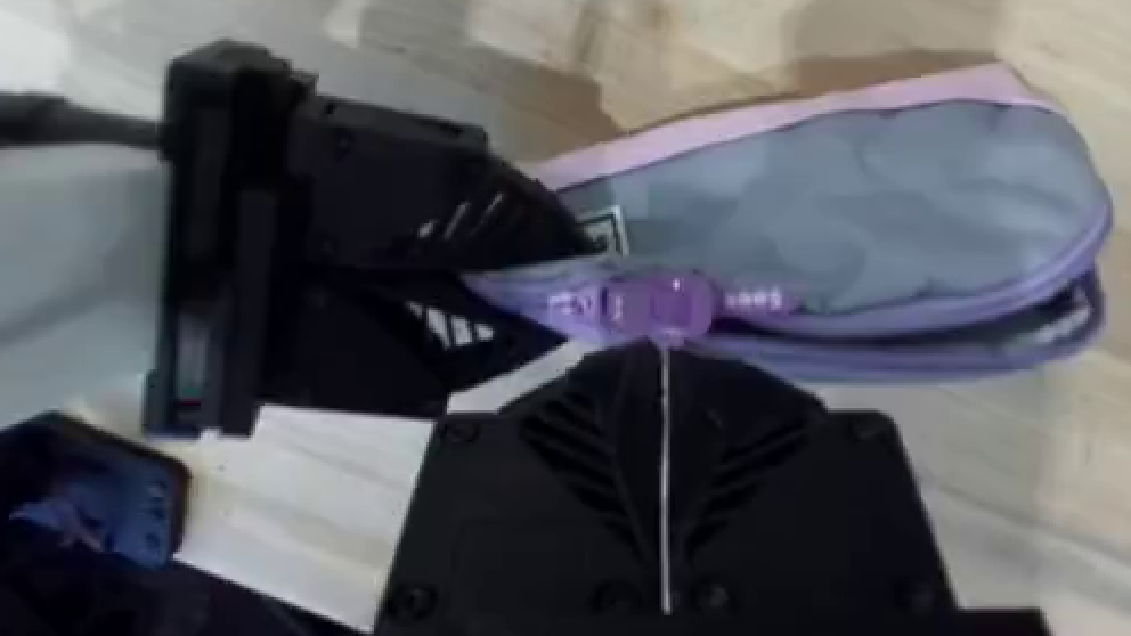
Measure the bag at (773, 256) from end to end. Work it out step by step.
Actual size ≈ 18.0 cm
Edges: (500, 305), (1108, 198)
Apparent size = √((1108 - 500)² + (305 - 198)²) = 617 px
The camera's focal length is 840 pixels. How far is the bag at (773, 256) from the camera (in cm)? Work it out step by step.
Distance from the camera = focal length × actual size / apparent size = 840 × 18.0 / 617 = 24.5 cm
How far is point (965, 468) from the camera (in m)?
0.364
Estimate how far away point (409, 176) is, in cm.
22.4
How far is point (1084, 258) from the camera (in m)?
0.232
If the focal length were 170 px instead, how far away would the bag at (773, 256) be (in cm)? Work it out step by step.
Distance from the camera = focal length × actual size / apparent size = 170 × 18.0 / 617 = 5.0 cm
